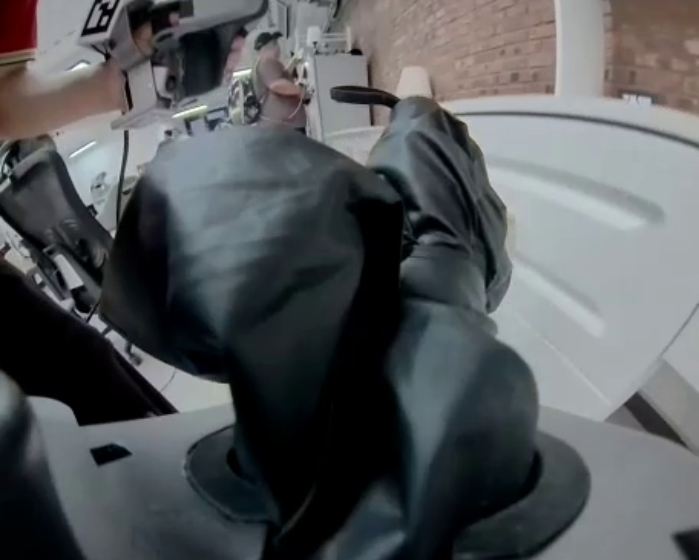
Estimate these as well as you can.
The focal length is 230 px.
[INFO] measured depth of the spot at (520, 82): 598 mm
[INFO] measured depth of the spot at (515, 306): 234 mm
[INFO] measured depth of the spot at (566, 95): 107 mm
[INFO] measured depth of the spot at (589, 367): 142 mm
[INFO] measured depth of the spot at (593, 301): 135 mm
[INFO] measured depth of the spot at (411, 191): 113 mm
